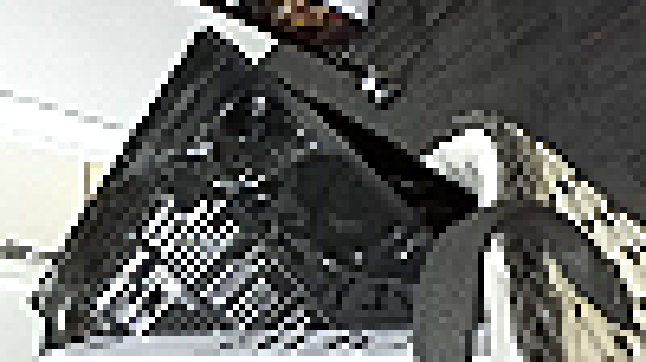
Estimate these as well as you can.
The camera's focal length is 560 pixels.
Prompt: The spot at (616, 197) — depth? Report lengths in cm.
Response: 92.5

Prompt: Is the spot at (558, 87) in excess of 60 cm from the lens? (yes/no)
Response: yes

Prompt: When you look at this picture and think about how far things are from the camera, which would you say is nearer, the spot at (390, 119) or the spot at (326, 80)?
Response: spot at (390, 119)

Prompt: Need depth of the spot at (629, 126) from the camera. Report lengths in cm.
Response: 92.9

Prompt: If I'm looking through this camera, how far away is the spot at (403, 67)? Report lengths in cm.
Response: 145.6

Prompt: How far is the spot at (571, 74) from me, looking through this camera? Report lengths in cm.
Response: 104.0

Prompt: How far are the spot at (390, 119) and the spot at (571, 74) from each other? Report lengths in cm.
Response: 51.3

